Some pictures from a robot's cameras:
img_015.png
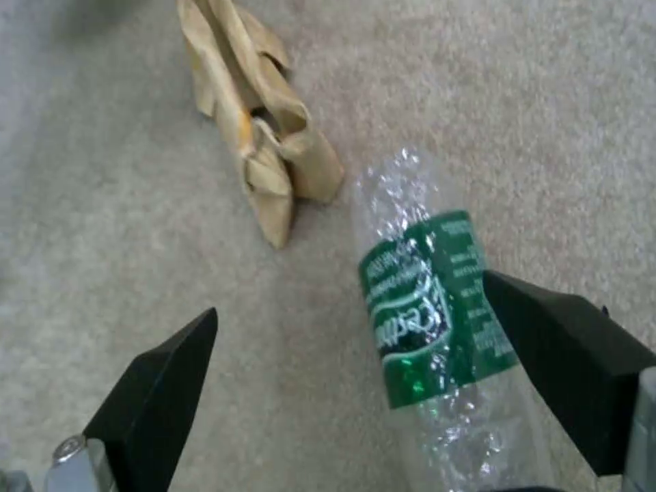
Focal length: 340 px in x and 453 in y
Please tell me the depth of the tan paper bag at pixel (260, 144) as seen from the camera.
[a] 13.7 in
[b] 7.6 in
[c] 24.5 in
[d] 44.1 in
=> b
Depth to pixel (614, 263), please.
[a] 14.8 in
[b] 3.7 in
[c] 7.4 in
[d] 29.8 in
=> c
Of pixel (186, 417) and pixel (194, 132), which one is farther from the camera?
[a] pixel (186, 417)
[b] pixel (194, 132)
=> b
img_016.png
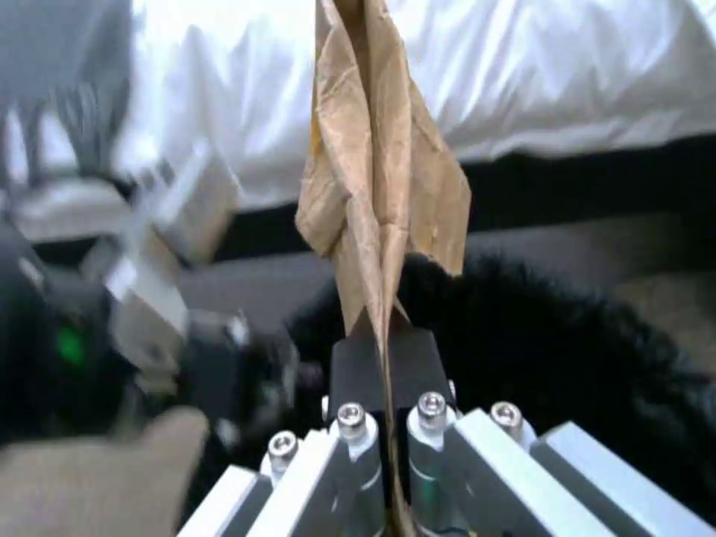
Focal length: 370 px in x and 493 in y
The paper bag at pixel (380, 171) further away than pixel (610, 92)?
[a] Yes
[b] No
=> b
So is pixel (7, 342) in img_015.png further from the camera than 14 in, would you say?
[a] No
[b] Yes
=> a
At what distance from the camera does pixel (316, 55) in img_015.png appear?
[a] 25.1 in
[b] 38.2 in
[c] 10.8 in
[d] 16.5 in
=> c
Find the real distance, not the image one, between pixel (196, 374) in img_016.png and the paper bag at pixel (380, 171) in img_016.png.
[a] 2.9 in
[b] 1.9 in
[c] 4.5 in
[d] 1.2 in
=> c
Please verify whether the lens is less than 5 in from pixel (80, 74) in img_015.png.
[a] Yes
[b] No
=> b
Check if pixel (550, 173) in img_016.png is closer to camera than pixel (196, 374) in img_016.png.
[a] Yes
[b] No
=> b
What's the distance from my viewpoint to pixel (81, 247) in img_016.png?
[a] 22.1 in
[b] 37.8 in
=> a
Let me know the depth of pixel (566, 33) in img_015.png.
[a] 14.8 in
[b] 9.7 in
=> b
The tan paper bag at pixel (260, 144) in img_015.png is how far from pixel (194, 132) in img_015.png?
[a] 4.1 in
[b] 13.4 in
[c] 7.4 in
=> a
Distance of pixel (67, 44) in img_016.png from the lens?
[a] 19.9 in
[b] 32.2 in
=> a
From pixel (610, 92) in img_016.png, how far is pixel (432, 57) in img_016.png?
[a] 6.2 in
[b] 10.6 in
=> b
